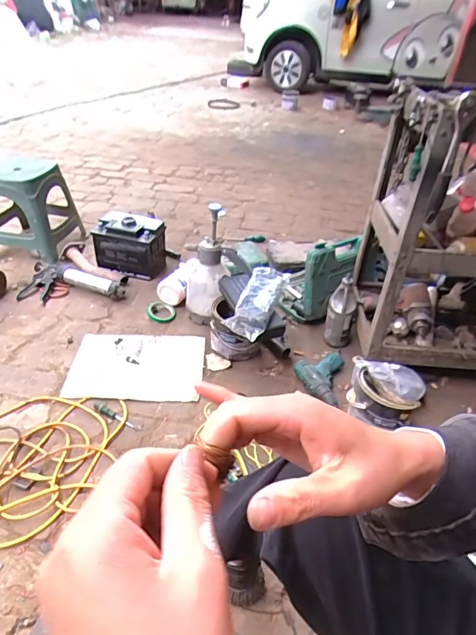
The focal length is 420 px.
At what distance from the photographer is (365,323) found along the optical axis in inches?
49.94

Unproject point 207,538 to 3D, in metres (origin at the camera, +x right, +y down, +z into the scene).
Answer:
(-0.012, 0.089, 0.167)

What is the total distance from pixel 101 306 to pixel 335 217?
1229 millimetres

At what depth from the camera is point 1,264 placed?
5.016 feet

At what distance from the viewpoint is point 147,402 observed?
43.88 inches

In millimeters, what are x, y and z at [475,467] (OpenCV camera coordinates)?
(157, 99, 271)

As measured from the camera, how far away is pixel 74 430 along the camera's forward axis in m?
1.018

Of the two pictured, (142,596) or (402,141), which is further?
(402,141)

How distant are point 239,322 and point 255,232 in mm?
854

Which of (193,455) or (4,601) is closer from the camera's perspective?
(193,455)

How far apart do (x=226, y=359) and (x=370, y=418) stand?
436 mm

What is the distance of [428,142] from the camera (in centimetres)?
85.2

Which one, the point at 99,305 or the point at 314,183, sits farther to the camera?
the point at 314,183

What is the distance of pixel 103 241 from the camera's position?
145.5 cm

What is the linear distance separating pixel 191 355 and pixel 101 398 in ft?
0.898

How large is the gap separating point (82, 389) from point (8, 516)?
362 millimetres

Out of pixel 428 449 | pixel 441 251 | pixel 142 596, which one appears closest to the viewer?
pixel 142 596

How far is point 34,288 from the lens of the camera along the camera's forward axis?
1430mm

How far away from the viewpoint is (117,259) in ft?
4.857

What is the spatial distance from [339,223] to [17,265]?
54.80 inches

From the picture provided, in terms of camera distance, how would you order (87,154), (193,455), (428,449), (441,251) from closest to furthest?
(193,455)
(428,449)
(441,251)
(87,154)

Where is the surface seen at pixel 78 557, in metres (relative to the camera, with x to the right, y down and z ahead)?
(-0.056, 0.084, 0.146)

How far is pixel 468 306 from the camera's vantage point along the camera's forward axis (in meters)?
1.255
